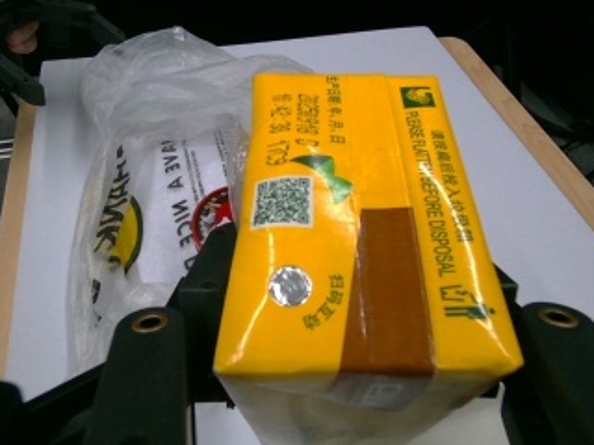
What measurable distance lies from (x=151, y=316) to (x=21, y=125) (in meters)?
0.470

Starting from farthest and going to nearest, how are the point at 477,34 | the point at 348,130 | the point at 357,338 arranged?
the point at 477,34 → the point at 348,130 → the point at 357,338

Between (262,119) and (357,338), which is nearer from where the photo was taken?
(357,338)

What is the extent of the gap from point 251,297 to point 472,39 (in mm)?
1571

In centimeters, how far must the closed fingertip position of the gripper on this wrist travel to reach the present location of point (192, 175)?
29.7

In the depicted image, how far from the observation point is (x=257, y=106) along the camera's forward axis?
0.298 ft

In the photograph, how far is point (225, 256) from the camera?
9.0 cm

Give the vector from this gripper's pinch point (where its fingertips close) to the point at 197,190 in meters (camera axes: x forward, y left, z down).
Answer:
(0.262, 0.101, -0.037)

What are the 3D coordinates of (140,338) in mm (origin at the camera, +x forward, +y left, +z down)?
(68, 26, 20)

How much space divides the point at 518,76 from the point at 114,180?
1.433 m

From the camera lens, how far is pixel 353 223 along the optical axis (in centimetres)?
7.5

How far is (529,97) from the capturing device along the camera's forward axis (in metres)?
1.514

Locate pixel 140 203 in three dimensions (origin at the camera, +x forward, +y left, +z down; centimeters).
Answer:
(36.5, 14.2, -1.8)

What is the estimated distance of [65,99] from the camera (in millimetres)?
436

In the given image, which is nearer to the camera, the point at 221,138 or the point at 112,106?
the point at 112,106

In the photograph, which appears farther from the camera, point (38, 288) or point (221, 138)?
point (221, 138)

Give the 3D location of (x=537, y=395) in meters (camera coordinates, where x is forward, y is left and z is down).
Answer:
(0.064, -0.038, 0.028)

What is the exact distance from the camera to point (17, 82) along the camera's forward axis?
31.4 centimetres

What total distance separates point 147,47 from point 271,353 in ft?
1.247

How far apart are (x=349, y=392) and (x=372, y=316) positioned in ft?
0.047

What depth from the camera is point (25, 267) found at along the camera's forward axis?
32.5 centimetres

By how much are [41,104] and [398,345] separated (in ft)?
1.206

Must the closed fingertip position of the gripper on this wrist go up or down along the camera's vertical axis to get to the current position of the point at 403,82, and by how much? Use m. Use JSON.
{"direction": "up", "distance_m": 0.040}

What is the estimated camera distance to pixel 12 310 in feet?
1.026

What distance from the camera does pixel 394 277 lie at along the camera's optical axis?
6.9 cm

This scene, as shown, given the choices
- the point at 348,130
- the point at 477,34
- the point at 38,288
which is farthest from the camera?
the point at 477,34

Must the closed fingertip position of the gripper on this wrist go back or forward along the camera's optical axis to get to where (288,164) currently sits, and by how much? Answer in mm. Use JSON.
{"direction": "back", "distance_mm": 31}
